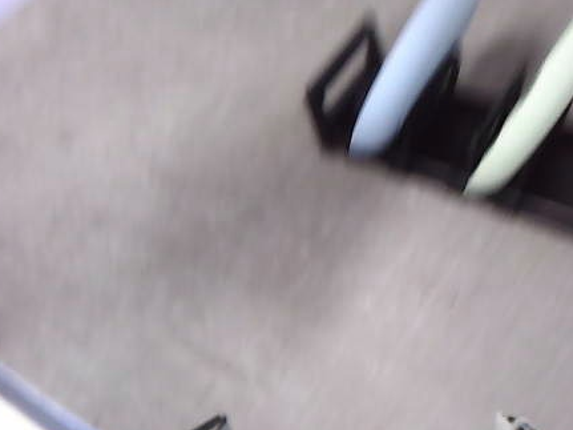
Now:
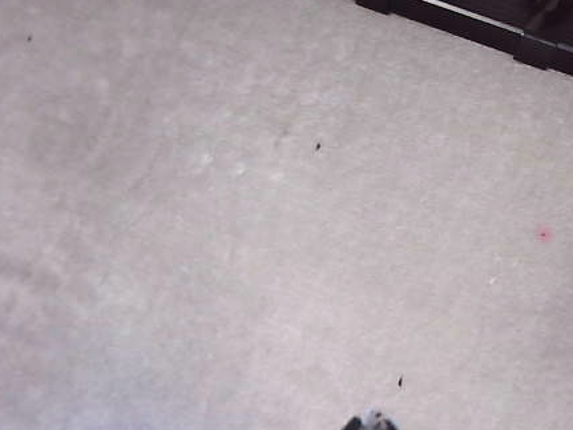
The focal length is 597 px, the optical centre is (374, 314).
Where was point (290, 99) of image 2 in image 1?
[436, 266]
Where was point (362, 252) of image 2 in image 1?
[481, 378]
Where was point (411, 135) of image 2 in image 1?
[527, 298]
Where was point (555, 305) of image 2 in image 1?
out of view
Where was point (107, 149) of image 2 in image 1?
[300, 289]
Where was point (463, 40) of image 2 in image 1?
[571, 238]
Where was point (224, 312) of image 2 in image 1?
[366, 412]
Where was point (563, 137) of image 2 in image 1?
out of view
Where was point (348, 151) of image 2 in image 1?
[477, 305]
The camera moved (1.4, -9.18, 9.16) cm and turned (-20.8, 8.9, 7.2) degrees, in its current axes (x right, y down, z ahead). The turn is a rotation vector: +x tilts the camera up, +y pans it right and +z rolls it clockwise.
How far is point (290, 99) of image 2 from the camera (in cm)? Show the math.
Match in image 1: (436, 266)
Lens distortion: small
Without the rotation = (436, 266) rotated by (20.8, -8.9, -7.2) degrees = (322, 29)
Disparity in y = 29 - 99 = -70 px
Pixels from centre = 29 - 314 = -285 px
Depth = (focal length · move down - pixels from centre · move ahead) / disparity = (597 · (-9.18) - (-285) · 9.16) / (-70) = (-5480.46 - (-2610.6)) / (-70) = -2869.86 / (-70) = 41.0 cm
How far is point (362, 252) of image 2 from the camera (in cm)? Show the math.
Match in image 1: (481, 378)
Lens distortion: small
Without the rotation = (481, 378) rotated by (20.8, -8.9, -7.2) degrees = (382, 150)
Disparity in y = 150 - 252 = -102 px
Pixels from centre = 150 - 314 = -164 px
Depth = (focal length · move down - pixels from centre · move ahead) / disparity = (597 · (-9.18) - (-164) · 9.16) / (-102) = (-5480.46 - (-1502.24)) / (-102) = -3978.22 / (-102) = 39.0 cm
